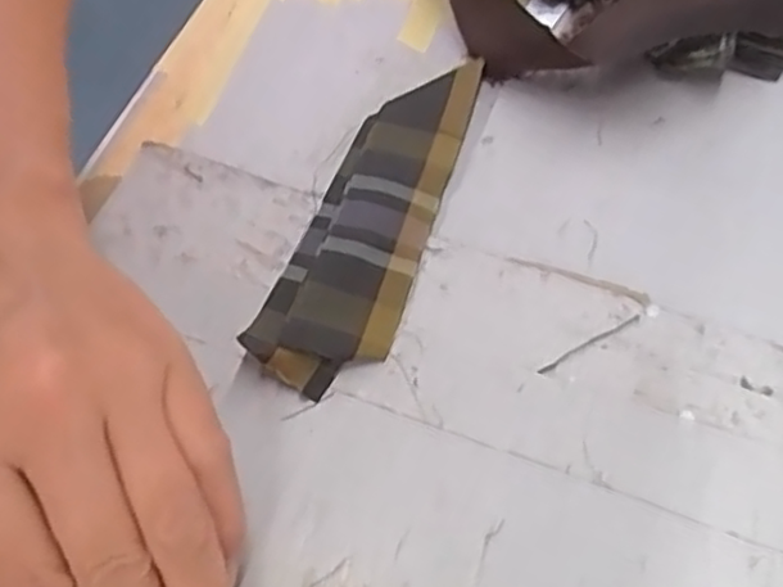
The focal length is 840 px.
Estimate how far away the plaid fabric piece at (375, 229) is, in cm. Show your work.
Opposite edges: (476, 62), (290, 389)
Real size ≈ 13.0 cm
Size in the image = √((476 − 290)² + (389 − 62)²) = 376 px
Depth = focal length × real size ÷ size in the image = 840 × 13.0 ÷ 376 = 29.0 cm
